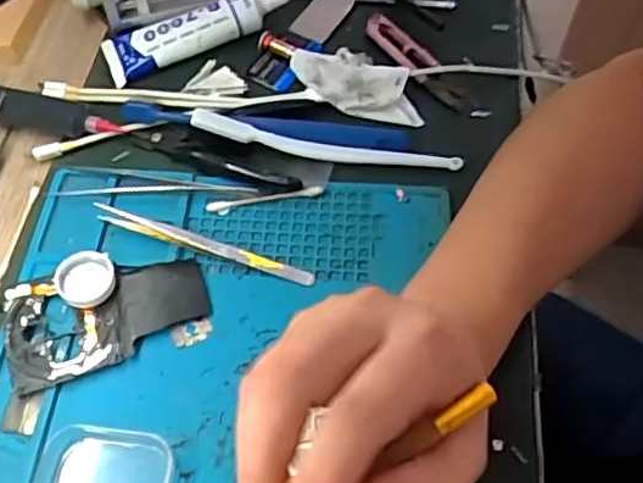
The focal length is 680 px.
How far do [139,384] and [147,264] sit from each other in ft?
0.237

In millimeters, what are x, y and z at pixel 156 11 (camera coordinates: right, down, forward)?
(-119, -165, 488)

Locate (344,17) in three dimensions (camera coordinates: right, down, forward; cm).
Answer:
(1.6, -16.5, 50.4)

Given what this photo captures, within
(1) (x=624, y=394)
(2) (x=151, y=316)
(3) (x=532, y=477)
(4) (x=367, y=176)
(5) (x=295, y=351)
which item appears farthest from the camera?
(1) (x=624, y=394)

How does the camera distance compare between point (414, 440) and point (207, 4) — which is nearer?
point (414, 440)

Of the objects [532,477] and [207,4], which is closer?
[532,477]

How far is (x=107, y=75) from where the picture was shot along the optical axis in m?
0.487

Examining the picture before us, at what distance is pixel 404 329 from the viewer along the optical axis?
0.233 meters

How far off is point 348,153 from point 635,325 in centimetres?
51.4

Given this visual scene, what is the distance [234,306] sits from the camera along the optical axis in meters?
0.381

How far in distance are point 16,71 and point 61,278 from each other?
0.202 meters

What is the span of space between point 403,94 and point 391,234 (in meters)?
0.105

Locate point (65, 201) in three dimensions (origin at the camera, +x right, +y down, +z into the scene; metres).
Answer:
(-0.158, -0.024, 0.414)

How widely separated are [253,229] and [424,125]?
0.135 metres

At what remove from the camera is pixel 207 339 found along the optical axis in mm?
371

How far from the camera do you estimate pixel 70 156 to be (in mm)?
438

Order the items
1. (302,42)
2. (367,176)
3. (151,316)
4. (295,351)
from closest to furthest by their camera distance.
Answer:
(295,351) < (151,316) < (367,176) < (302,42)

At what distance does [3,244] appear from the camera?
40.9 centimetres

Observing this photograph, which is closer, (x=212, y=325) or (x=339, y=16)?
(x=212, y=325)

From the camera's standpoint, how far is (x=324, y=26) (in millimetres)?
500

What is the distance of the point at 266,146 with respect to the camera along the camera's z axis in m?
0.431

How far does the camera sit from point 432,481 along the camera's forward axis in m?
0.227

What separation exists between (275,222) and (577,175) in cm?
17.1
